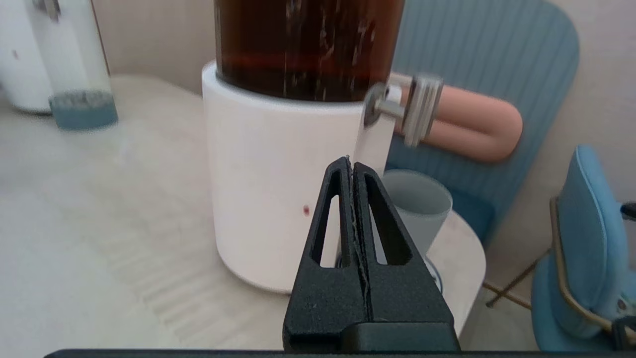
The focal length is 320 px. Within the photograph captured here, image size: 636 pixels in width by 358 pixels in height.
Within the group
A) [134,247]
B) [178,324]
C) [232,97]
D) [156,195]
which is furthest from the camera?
[156,195]

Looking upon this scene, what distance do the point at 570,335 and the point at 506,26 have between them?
0.895m

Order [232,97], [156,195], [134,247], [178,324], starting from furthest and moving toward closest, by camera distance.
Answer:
[156,195] → [134,247] → [178,324] → [232,97]

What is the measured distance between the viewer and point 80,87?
768 millimetres

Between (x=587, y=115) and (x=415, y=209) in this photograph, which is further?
(x=587, y=115)

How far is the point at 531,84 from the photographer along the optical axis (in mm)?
1038

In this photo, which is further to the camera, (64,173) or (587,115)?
(587,115)

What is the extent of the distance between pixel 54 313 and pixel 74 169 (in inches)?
13.01

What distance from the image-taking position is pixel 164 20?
3.695 feet

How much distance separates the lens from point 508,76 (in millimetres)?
1060

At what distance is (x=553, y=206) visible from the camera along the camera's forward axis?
100.3 cm

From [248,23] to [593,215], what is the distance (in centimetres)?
76.2

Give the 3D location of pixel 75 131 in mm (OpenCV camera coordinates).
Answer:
(-534, -111, 698)

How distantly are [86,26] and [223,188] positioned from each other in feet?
2.221

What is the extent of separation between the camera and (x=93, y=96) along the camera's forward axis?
0.765m

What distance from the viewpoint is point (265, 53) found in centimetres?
26.6

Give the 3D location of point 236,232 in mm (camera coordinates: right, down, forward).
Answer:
(-91, 56, 355)

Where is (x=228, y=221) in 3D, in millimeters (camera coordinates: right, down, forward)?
(-100, 43, 356)

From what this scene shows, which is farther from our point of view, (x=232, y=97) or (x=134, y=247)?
(x=134, y=247)

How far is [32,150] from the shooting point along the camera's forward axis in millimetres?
616

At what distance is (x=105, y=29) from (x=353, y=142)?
1080 millimetres

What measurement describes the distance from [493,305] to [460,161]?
633 millimetres

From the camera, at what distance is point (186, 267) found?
1.366 feet
